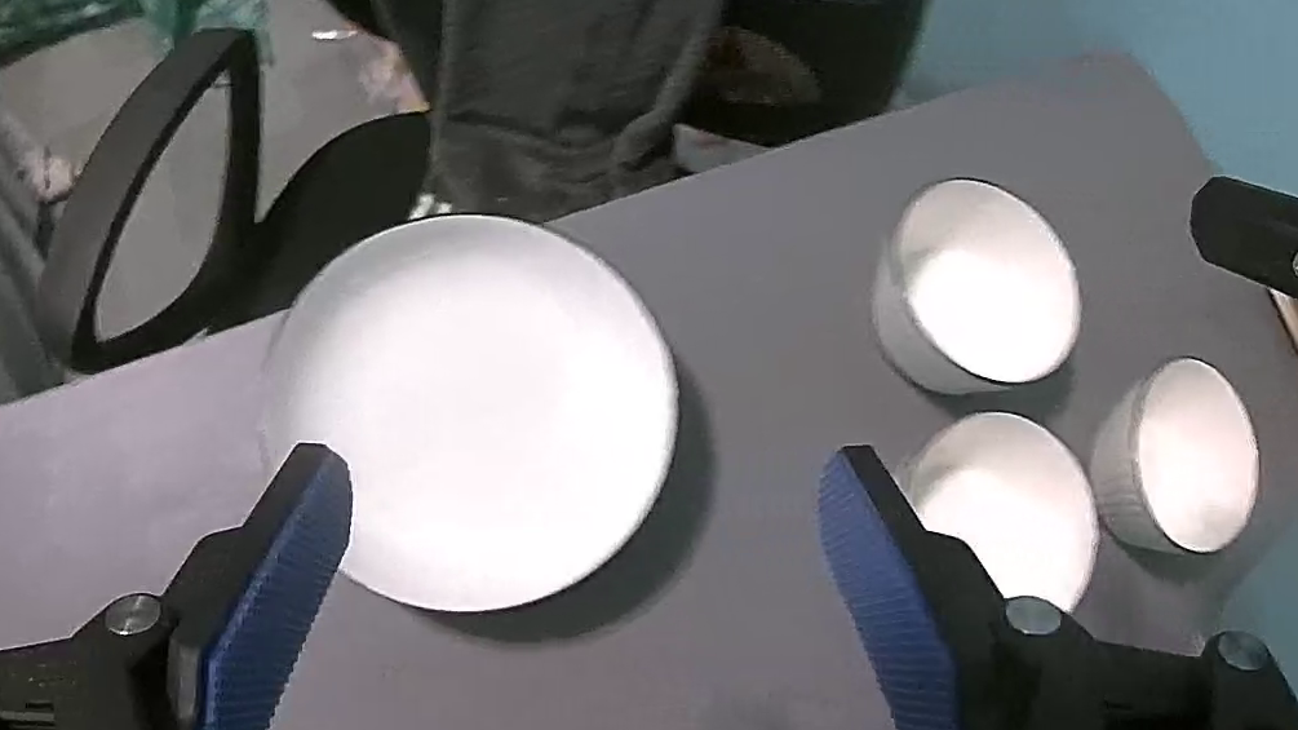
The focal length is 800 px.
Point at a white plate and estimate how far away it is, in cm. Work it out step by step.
Location: (488, 380)
Edges: (364, 242), (584, 575)
Apparent span = √((584 − 364)² + (575 − 242)²) = 399 px
Real span ≈ 16.7 cm
Distance from the camera = focal length × real span / apparent span = 800 × 16.7 / 399 = 33.5 cm
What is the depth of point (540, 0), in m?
0.529
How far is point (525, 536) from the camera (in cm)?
32.1
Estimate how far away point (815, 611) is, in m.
0.322
